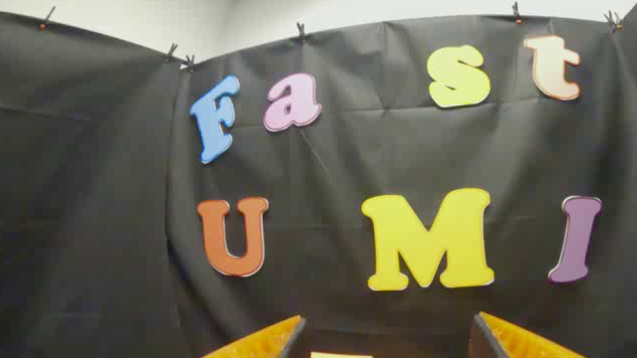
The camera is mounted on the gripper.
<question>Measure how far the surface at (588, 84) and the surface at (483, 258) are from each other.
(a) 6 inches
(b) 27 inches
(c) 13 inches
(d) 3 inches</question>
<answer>b</answer>
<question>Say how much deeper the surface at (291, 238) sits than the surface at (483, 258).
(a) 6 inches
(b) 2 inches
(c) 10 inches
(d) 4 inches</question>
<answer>c</answer>
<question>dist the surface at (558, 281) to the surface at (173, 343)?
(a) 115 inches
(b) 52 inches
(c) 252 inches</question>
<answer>b</answer>
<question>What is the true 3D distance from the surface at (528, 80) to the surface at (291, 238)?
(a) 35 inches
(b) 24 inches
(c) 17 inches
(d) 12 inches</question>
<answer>a</answer>
